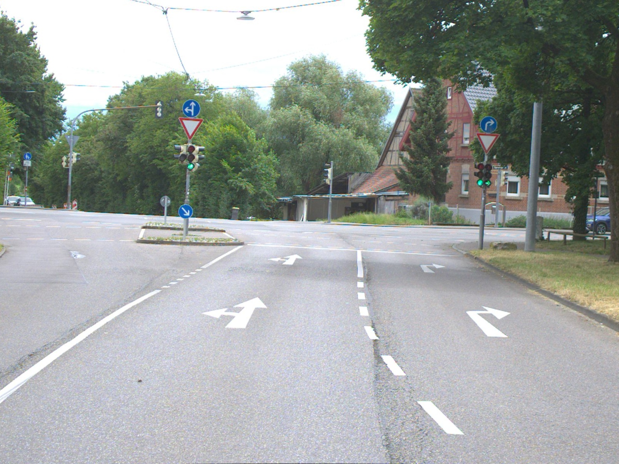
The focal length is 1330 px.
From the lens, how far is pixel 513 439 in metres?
8.93

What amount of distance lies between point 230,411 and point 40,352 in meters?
3.95

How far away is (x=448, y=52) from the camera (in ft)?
100

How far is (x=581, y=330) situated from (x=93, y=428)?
9.77 m

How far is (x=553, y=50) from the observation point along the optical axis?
1201 inches

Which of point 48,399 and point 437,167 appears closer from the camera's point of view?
point 48,399

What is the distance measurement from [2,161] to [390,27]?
4240cm

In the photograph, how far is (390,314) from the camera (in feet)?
60.5

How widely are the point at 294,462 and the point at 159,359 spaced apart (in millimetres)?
5026

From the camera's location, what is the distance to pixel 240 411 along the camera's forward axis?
9.68 m

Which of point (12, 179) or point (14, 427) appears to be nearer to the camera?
point (14, 427)

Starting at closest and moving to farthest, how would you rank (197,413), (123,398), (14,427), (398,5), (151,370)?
(14,427)
(197,413)
(123,398)
(151,370)
(398,5)

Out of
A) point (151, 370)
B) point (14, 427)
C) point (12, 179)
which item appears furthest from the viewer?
point (12, 179)

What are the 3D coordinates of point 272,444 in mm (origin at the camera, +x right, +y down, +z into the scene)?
(-233, 1355, 8497)

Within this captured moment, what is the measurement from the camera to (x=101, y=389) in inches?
427

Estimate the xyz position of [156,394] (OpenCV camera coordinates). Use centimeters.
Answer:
(-122, 128, 1054)

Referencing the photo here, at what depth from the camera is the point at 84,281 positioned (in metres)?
22.8

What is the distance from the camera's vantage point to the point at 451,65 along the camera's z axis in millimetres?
32028

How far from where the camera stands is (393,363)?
42.7 feet

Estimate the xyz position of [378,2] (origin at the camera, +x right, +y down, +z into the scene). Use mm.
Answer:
(1632, -5404, 31344)

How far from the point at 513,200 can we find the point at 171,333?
6397cm

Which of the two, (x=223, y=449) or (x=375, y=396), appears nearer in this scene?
(x=223, y=449)

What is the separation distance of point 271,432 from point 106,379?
9.44ft
